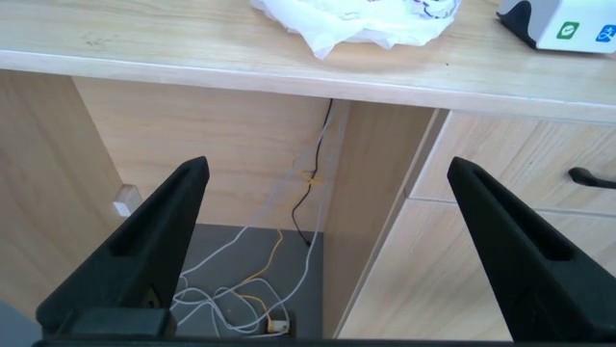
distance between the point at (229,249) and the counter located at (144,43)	101.0 cm
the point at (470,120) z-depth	28.9 cm
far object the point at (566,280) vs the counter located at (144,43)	The counter located at (144,43)
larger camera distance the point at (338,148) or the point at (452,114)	The point at (338,148)
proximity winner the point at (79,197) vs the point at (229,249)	The point at (79,197)
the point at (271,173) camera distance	107.1 cm
